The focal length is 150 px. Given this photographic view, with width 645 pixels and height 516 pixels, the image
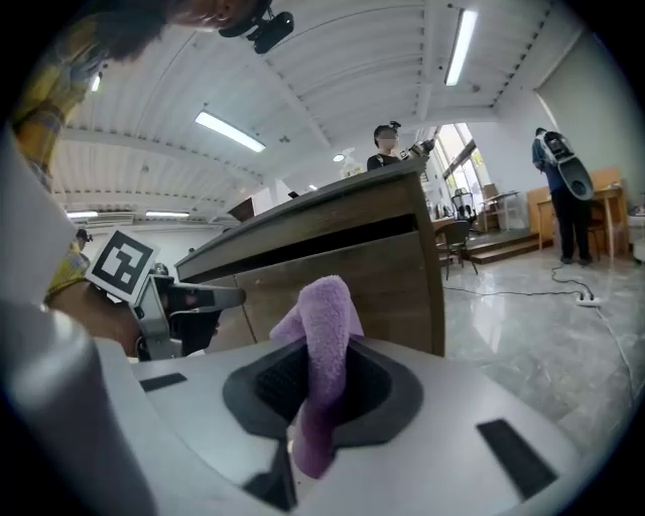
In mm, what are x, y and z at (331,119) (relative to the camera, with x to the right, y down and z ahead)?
(91, -2357, 2064)

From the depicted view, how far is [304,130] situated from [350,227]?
3053mm

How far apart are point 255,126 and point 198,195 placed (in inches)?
101.12

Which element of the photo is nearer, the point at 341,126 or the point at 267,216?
the point at 267,216

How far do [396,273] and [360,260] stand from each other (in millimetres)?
51

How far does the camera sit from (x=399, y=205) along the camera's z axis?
0.175m

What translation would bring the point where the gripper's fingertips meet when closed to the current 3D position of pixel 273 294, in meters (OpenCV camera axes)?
(-0.090, 0.017, 0.165)

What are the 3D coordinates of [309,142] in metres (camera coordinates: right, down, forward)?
(-0.314, -2.285, 2.592)

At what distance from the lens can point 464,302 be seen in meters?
1.003

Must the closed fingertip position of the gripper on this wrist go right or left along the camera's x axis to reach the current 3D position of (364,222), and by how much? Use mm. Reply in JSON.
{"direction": "right", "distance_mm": 58}

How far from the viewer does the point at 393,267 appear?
18.9cm

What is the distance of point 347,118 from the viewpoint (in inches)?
81.87

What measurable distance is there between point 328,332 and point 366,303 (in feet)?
0.483

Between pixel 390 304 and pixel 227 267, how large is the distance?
34.2 centimetres

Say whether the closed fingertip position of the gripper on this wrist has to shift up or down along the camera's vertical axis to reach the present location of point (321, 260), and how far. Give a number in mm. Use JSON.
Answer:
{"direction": "up", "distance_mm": 49}

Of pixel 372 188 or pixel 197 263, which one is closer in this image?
pixel 372 188

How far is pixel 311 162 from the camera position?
9.497ft

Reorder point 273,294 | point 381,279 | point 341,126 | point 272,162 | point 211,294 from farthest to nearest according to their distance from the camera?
1. point 272,162
2. point 341,126
3. point 273,294
4. point 381,279
5. point 211,294

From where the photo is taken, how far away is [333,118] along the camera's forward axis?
204.7cm

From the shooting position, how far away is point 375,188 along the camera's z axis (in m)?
0.182

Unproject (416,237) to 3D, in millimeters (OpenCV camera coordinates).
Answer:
(114, -25, 173)

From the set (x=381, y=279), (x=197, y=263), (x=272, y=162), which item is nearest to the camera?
(x=381, y=279)

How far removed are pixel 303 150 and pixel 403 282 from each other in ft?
11.587

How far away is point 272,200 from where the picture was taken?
3.323 meters

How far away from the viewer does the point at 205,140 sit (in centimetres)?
170.8

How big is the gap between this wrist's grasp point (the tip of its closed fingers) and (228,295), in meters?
0.139

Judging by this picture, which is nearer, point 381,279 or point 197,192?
point 381,279
